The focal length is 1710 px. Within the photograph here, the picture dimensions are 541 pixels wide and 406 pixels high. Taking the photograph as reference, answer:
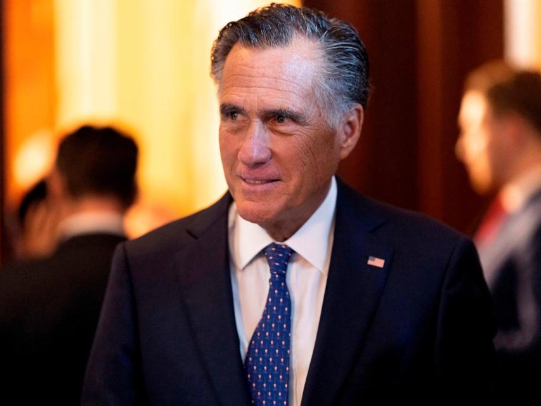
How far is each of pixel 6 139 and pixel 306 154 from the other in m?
4.88

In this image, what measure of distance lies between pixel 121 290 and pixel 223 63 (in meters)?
0.61

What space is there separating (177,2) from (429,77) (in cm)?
139

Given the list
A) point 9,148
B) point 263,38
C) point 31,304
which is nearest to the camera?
point 263,38

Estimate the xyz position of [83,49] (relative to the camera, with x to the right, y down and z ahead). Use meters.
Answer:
(-0.97, -0.80, 8.91)

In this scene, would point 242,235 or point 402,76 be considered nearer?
point 242,235

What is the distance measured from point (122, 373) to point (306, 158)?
0.67 meters

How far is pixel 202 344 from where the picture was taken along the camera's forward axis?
13.2ft

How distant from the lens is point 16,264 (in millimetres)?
5570

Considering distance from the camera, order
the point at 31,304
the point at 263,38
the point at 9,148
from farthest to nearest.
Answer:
the point at 9,148
the point at 31,304
the point at 263,38

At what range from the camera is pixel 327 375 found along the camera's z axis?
3913 mm

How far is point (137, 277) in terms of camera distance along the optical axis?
4.22 metres

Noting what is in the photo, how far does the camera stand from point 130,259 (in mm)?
4275

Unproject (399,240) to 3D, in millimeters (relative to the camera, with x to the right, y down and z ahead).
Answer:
(325, 95, 4303)

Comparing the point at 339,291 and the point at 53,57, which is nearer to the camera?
the point at 339,291

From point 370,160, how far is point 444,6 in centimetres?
92

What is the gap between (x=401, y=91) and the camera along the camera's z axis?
9028mm

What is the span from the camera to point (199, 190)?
900 centimetres

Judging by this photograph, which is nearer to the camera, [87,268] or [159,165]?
[87,268]

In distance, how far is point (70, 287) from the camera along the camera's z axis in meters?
5.44

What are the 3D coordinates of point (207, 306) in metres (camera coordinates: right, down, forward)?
(-0.15, 0.25, 4.11)

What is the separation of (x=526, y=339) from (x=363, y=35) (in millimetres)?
3294

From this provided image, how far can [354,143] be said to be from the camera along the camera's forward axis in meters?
4.42
